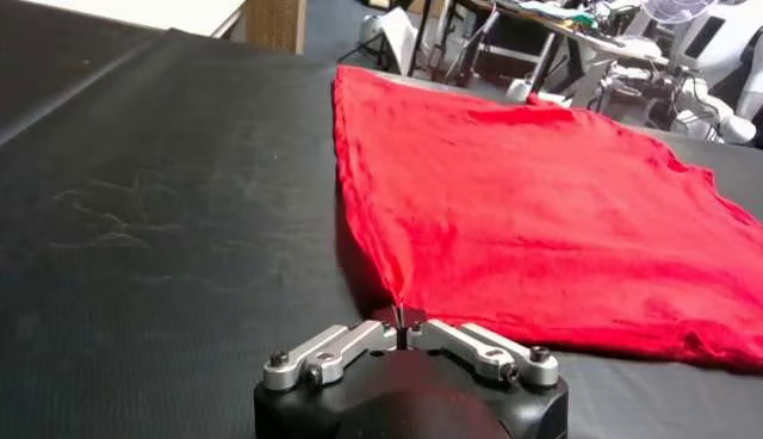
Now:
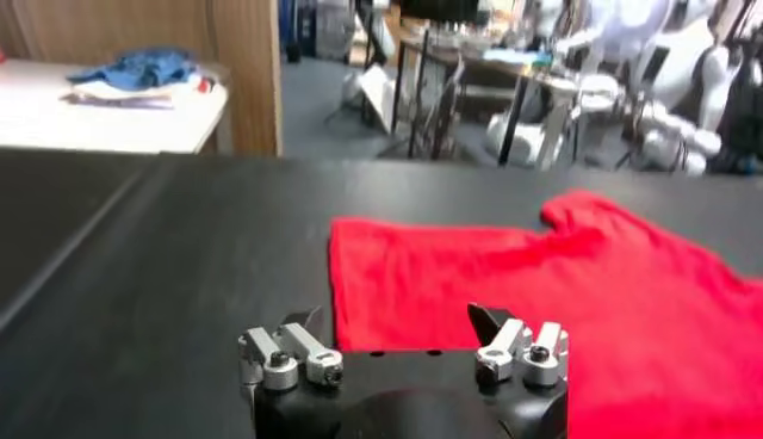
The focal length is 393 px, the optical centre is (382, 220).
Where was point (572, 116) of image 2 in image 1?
[604, 83]
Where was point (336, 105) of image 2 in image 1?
[352, 46]
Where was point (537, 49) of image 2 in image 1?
[576, 8]
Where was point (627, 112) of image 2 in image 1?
[667, 83]
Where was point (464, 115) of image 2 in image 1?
[483, 76]
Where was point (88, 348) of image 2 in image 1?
[75, 205]
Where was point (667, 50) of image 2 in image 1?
[722, 20]
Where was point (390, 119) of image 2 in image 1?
[407, 67]
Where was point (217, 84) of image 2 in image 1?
out of view
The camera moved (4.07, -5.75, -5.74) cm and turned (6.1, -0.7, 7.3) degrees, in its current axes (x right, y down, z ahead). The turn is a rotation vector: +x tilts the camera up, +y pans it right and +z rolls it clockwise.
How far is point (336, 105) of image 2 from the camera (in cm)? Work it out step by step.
Match in image 1: (352, 46)
Lens distortion: small
Corrected for the turn = (352, 46) rotated by (-6.1, 0.7, -7.3) degrees = (340, 99)
Parallax in y = 99 − 105 = -6 px, too small to triangulate
Depth by eye ≈ 384.2 cm
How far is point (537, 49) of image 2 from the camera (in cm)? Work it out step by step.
Match in image 1: (576, 8)
Lens distortion: small
Corrected for the turn = (576, 8) rotated by (-6.1, 0.7, -7.3) degrees = (547, 37)
Parallax in y = 37 − 49 = -12 px
Pixels from centre = 37 − 220 = -183 px
Depth = (focal length × move down − pixels from centre × move ahead) ÷ parallax = (393 × (-5.75) − (-183) × (-5.74)) ÷ (-12) = (-2259.75 − 1050.42) ÷ (-12) = -3310.17 ÷ (-12) = 275.8 cm
